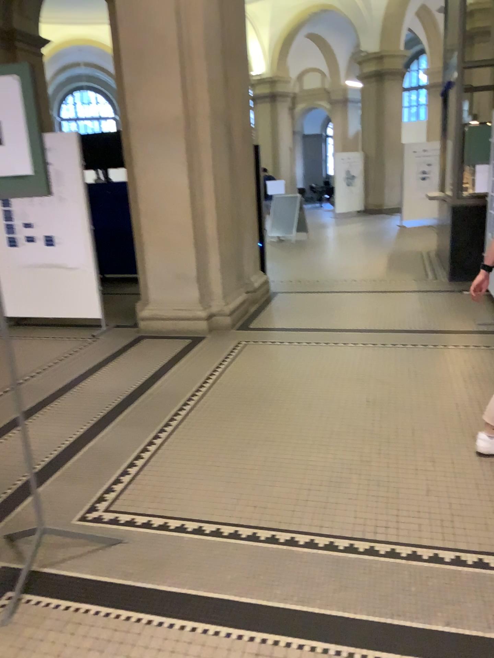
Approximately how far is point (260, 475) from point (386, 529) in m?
0.69

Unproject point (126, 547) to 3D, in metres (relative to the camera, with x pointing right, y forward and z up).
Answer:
(-0.48, 2.22, -0.91)

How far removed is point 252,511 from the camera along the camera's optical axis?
94.7 inches

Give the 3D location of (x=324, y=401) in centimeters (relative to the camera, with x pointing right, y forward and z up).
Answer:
(50, 350, -51)

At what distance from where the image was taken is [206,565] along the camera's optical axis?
2088mm

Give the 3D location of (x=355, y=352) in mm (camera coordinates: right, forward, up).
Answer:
(871, 4379, -243)

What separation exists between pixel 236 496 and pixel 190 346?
2.33 m

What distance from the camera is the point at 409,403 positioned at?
134 inches

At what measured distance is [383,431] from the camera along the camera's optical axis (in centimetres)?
306

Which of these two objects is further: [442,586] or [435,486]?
[435,486]

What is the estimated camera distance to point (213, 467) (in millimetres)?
2783

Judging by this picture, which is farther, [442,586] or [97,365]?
[97,365]

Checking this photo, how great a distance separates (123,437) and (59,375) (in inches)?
51.3

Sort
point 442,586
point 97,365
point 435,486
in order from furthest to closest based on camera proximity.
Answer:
point 97,365 > point 435,486 > point 442,586

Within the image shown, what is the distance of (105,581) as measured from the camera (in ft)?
6.68

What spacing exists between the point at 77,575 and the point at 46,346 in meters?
3.21

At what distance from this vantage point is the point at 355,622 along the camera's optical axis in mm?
1783

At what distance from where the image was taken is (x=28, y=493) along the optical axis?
8.57ft

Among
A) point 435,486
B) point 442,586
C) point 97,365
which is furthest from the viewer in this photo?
point 97,365

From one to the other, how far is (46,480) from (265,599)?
1.36 m

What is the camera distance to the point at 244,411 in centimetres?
341

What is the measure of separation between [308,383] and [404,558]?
5.94 feet
